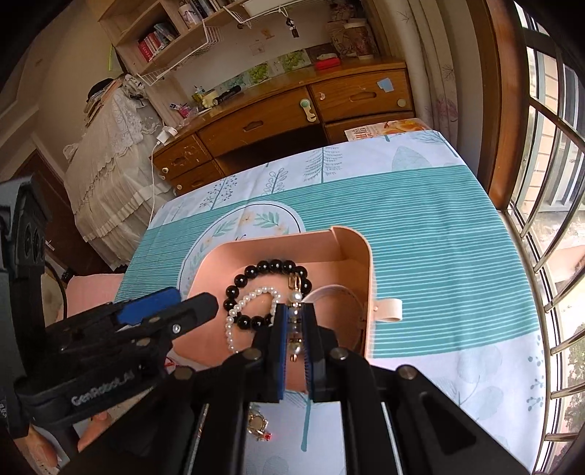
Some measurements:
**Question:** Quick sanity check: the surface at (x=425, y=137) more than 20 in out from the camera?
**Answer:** Nope

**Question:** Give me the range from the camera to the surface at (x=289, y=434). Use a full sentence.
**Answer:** The surface at (x=289, y=434) sits 5.4 in from the camera.

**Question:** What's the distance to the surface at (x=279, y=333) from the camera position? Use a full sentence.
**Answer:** The depth of the surface at (x=279, y=333) is 3.7 in.

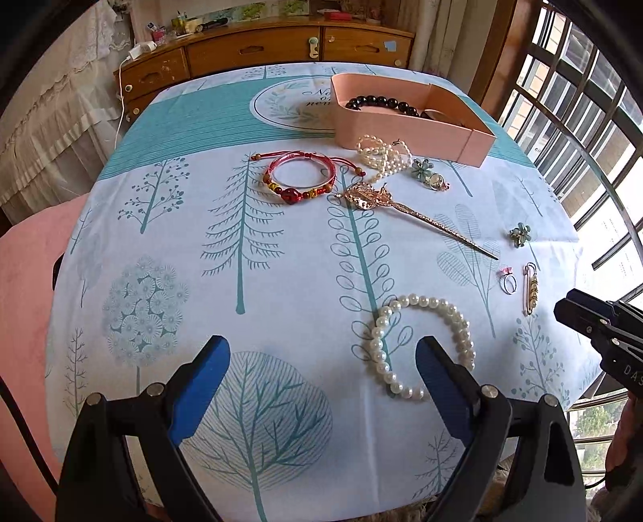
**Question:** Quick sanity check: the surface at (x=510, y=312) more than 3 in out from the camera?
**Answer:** Yep

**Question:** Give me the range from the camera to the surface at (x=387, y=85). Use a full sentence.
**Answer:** The surface at (x=387, y=85) sits 10.1 in from the camera.

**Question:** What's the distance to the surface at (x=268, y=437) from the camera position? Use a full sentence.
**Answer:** The depth of the surface at (x=268, y=437) is 4.7 in.

